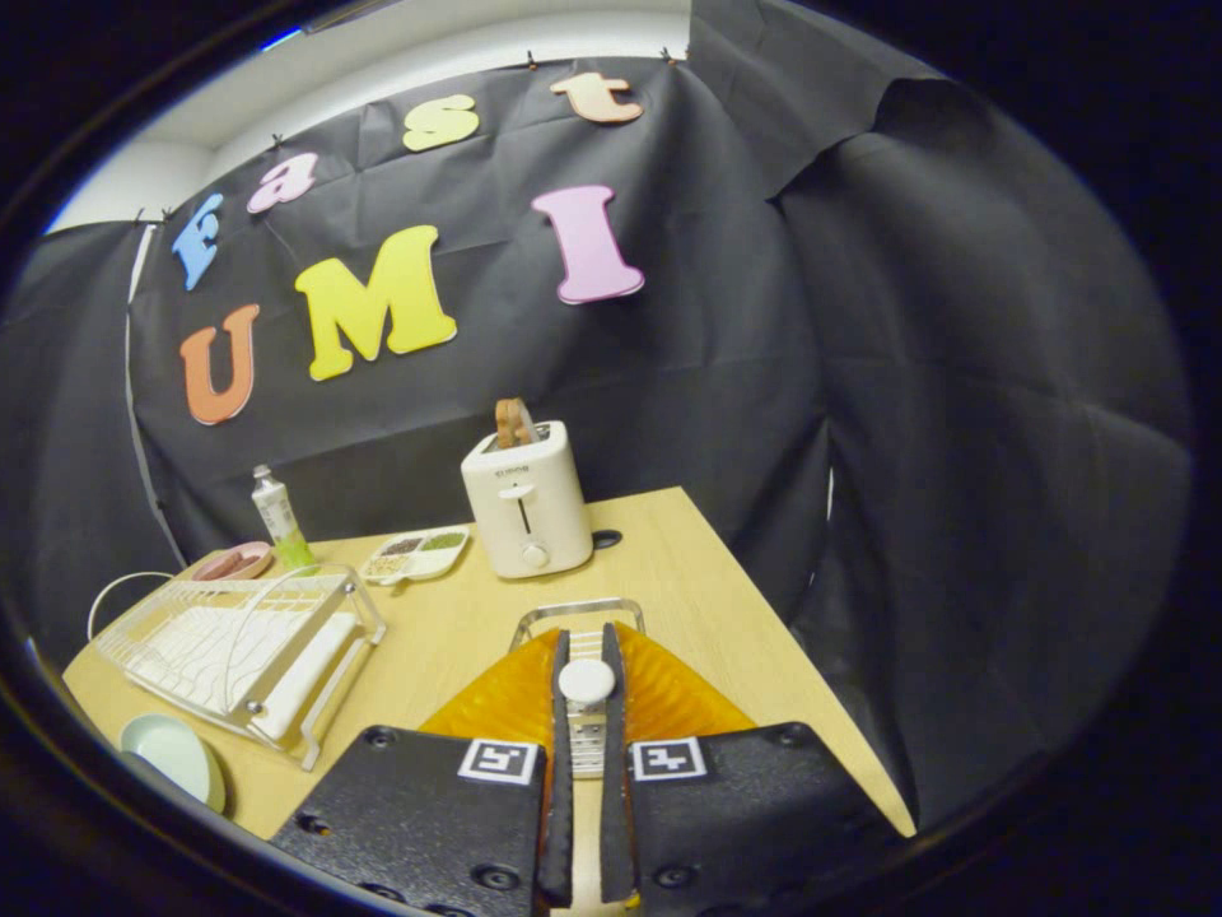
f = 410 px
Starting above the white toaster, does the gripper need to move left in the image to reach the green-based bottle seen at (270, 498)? Yes
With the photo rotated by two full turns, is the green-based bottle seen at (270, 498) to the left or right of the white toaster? Left
